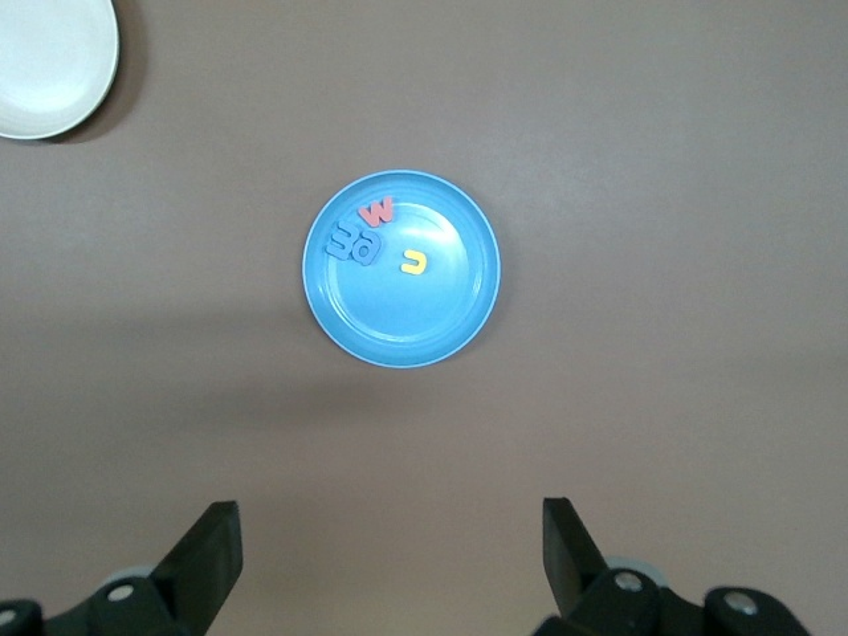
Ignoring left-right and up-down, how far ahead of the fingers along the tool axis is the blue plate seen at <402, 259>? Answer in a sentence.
Looking down the gripper's axis, the fingertips are behind the blue plate seen at <402, 259> by 379 mm.
